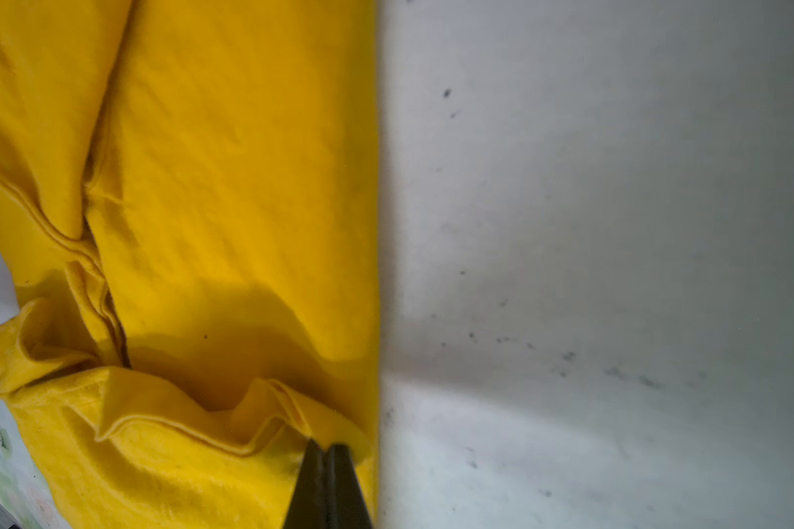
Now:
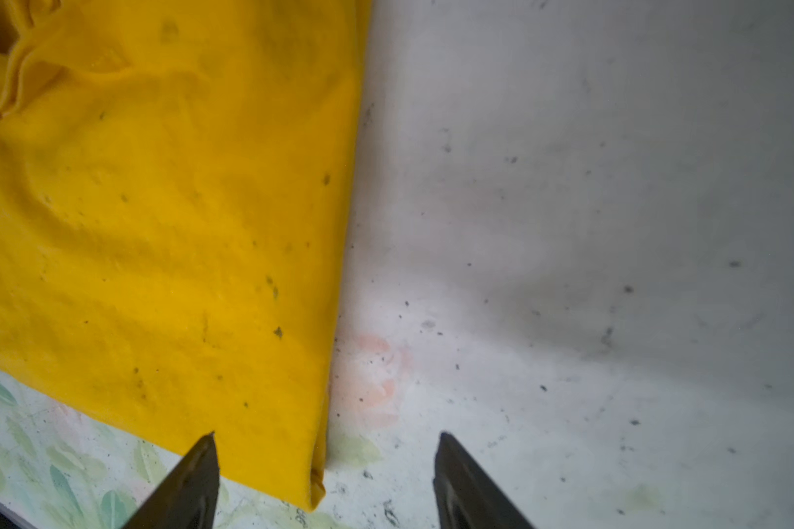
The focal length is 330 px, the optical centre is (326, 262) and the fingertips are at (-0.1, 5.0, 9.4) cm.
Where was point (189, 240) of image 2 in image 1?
[234, 503]
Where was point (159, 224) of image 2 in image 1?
[210, 482]
